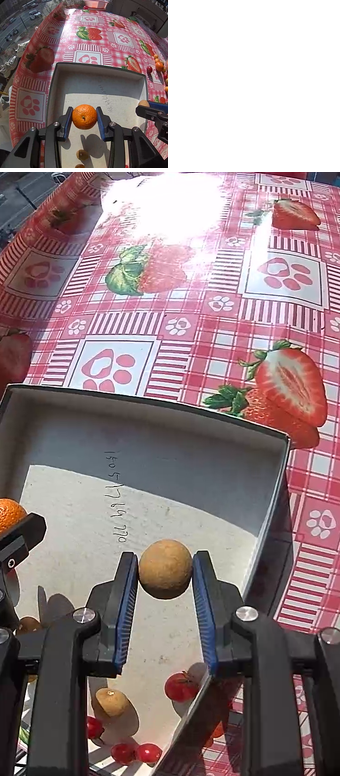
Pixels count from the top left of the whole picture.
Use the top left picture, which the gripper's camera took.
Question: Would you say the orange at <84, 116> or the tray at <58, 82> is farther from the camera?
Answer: The tray

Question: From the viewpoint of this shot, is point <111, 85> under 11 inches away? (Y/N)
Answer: Y

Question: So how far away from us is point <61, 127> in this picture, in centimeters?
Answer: Roughly 7 centimeters

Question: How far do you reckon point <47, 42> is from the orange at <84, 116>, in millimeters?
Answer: Roughly 223 millimeters

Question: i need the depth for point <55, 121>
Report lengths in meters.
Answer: Roughly 0.15 meters

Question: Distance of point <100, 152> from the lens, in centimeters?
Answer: Roughly 13 centimeters

